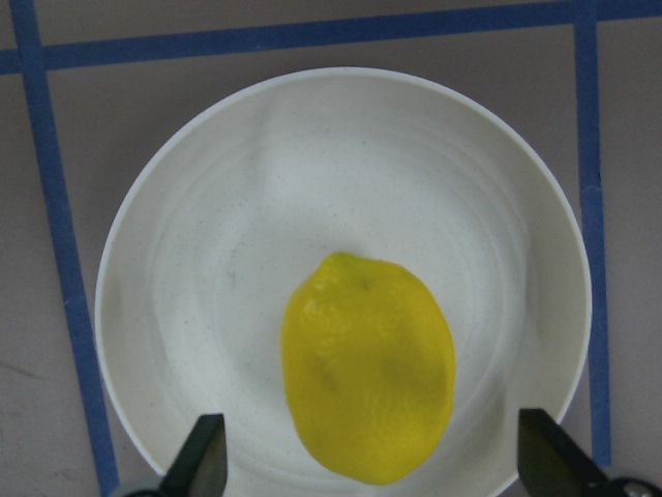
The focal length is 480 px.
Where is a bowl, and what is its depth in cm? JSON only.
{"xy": [368, 163], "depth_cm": 20.4}
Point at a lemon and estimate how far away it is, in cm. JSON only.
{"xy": [368, 354], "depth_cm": 15.7}
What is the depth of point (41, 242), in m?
0.21
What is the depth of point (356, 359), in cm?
15.8
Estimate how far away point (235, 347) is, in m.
0.21
